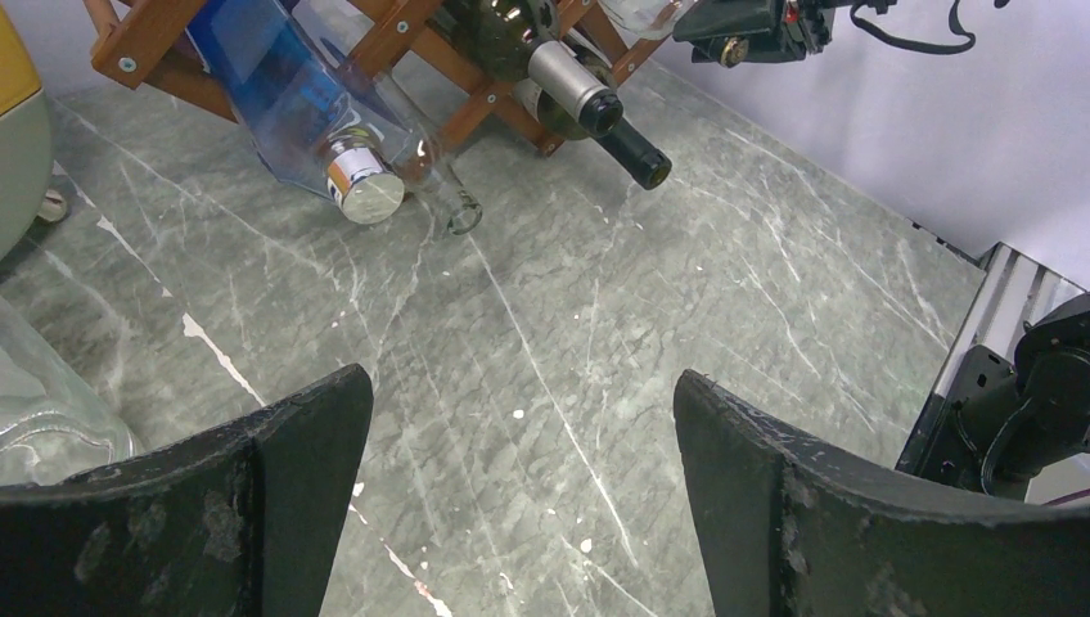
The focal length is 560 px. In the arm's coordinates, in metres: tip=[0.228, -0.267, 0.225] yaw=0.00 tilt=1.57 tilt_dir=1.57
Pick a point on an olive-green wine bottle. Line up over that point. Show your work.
Olive-green wine bottle: pixel (501, 31)
Going straight down, the gripper lands at: (458, 575)
Gap right in the image ≈ -0.015 m (measured in the arm's xy plane; from this camera angle, the point appears right of the landing spot)
Gap up in the image ≈ 0.307 m
Image right, in the arm's axes = (cos(yaw), sin(yaw)) = (cos(0.00), sin(0.00)) = (1.000, 0.000)
Image up, in the arm's axes = (-sin(yaw), cos(yaw)) = (0.000, 1.000)
Move = gap right × image right + gap up × image up = -0.015 × (1.000, 0.000) + 0.307 × (0.000, 1.000) = (-0.015, 0.307) m
Target = tip + move = (0.228, -0.267) + (-0.015, 0.307) = (0.213, 0.040) m
Distance to move = √((-0.015)² + 0.307²) = 0.307 m
Lined up already (within 0.02 m)? 0.307 ≥ 0.02, so no
